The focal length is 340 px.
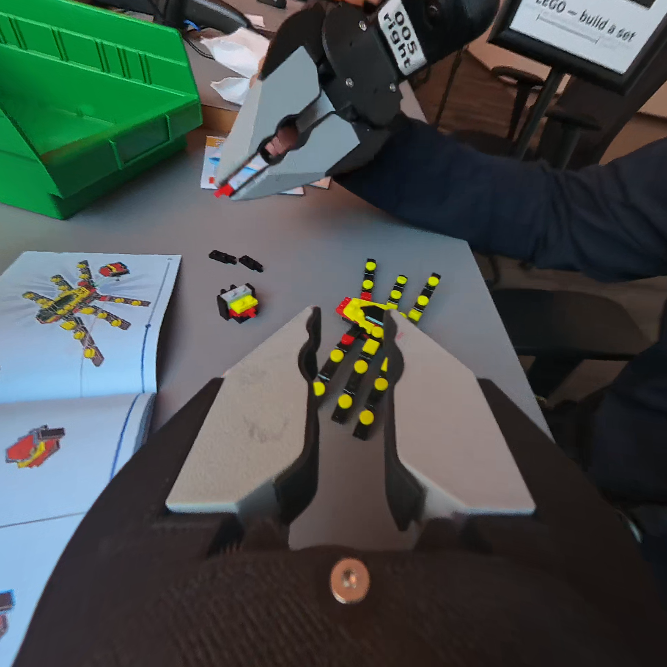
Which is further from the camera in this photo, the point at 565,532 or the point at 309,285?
the point at 309,285

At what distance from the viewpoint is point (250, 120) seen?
7.82 inches

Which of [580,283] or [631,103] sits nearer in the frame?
[631,103]

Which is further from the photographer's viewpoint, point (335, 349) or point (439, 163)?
point (439, 163)

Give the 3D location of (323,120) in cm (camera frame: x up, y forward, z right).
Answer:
(13.5, 22.2, -0.5)

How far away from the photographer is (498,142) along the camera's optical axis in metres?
1.406

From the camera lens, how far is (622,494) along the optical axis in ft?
0.685

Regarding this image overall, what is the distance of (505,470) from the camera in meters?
0.067

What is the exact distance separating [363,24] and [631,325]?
0.419 m

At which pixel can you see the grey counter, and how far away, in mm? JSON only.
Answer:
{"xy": [308, 235], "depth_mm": 328}

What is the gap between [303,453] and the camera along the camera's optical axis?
73mm

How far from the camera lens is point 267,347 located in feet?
0.352

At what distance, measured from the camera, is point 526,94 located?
1.436 m

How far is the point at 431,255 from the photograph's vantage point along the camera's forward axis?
0.335 m

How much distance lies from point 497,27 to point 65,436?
0.738 meters

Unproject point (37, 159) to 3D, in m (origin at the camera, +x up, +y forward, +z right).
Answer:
(0.116, 0.244, -0.196)

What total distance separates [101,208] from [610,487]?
1.481 feet

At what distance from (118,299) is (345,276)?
165 mm
